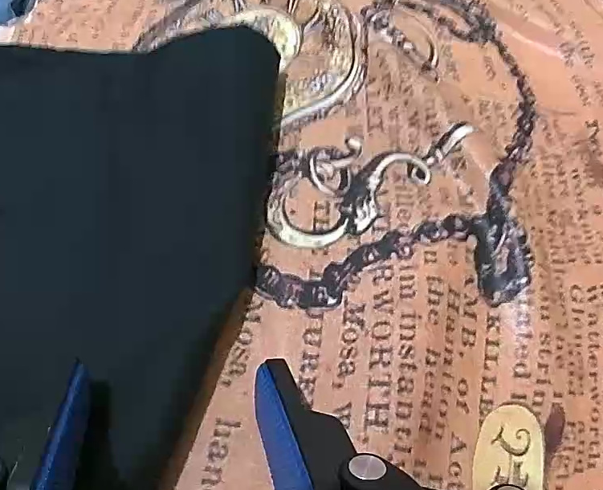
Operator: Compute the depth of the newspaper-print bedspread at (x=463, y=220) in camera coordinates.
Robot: 6.6 inches
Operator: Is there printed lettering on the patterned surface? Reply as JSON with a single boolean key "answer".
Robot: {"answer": true}
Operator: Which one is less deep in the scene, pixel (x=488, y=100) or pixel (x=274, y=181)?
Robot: Pixel (x=274, y=181)
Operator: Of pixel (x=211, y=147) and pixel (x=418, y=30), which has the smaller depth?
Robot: Pixel (x=211, y=147)
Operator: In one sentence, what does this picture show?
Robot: A gripper with two blue-faced fingers is over an orange-tan surface printed with text and ornate chain designs, with a large plain dark item lying on the left.
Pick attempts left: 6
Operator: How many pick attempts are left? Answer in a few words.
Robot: 6 pick attempts
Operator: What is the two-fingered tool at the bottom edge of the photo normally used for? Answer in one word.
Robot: Gripping
